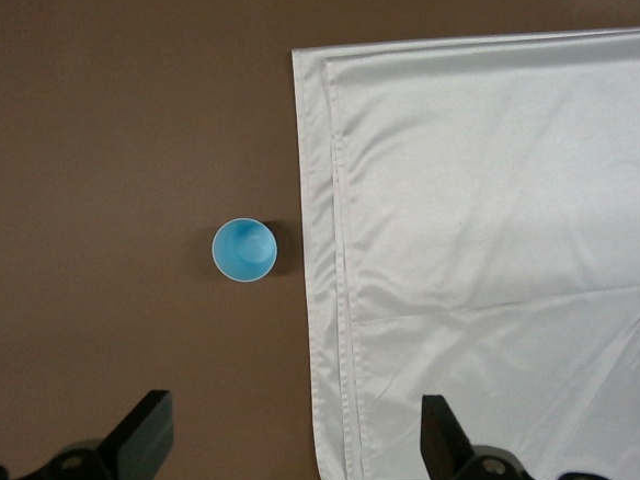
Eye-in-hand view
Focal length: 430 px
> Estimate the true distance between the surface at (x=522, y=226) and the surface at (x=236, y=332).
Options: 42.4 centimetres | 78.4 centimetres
42.4 centimetres
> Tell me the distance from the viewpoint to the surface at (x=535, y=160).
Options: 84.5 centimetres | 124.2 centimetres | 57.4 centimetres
57.4 centimetres
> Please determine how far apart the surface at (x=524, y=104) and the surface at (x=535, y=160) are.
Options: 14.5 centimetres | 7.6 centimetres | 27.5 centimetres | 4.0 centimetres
7.6 centimetres
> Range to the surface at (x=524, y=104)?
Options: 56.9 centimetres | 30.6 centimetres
56.9 centimetres
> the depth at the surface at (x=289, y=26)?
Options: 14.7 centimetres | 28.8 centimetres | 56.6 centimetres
56.6 centimetres
